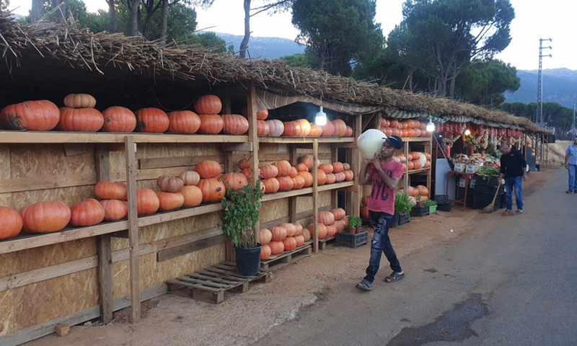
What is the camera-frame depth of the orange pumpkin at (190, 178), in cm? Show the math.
Opposite edges: (178, 176), (200, 176)
Real span parallel to the image plane: about 31.3 cm
Apparent span = 200 - 178 = 22 px
Focal length: about 420 px
Depth = focal length * real span / apparent span = 420 * 31.3 / 22 = 597.5 cm
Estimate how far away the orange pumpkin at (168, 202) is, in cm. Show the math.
Opposite edges: (159, 200), (184, 200)
Real span parallel to the image plane: about 33.1 cm
Apparent span = 184 - 159 = 25 px
Depth = focal length * real span / apparent span = 420 * 33.1 / 25 = 556.1 cm
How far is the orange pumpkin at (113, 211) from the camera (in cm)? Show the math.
Opposite edges: (100, 203), (126, 203)
Real span parallel to the image plane: about 30.2 cm
Apparent span = 126 - 100 = 26 px
Depth = focal length * real span / apparent span = 420 * 30.2 / 26 = 487.8 cm
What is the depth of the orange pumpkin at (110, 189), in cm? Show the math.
Opposite edges: (93, 190), (127, 191)
Real span parallel to the image plane: about 40.1 cm
Apparent span = sqrt((127 - 93)^2 + (191 - 190)^2) = 34 px
Depth = focal length * real span / apparent span = 420 * 40.1 / 34 = 495.4 cm
